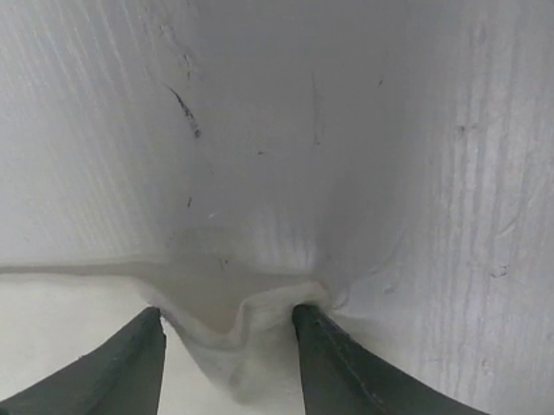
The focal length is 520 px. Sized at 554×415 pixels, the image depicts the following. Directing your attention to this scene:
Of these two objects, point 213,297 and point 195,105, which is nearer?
point 195,105

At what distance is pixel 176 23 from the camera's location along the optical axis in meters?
0.113

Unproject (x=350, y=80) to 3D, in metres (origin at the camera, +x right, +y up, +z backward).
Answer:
(0.015, 0.026, -0.114)

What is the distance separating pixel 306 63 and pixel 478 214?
0.054 m

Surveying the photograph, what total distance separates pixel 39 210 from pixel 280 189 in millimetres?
72

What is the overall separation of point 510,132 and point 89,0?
0.307ft

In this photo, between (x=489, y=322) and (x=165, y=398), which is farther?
(x=165, y=398)

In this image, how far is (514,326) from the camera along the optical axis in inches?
5.66

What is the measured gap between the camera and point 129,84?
122 mm

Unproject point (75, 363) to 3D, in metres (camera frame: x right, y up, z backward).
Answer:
(-0.038, -0.030, -0.093)

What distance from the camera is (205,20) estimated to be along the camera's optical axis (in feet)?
0.365

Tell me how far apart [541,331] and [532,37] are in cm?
8.0

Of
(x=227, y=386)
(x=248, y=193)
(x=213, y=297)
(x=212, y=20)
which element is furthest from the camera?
(x=227, y=386)

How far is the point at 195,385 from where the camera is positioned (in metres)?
0.177

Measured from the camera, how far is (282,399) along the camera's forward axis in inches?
6.82

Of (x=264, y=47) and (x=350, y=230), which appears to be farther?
(x=350, y=230)

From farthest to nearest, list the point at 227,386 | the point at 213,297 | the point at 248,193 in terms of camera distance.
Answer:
the point at 227,386, the point at 213,297, the point at 248,193

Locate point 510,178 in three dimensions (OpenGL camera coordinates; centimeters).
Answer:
(5.2, 0.6, -12.0)

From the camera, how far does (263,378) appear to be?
0.169 m

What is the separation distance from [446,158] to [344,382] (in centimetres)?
5.7

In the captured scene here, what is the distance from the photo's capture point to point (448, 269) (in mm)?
137

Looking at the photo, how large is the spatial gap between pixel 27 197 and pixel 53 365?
0.247 feet

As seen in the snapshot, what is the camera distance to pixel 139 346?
0.106m
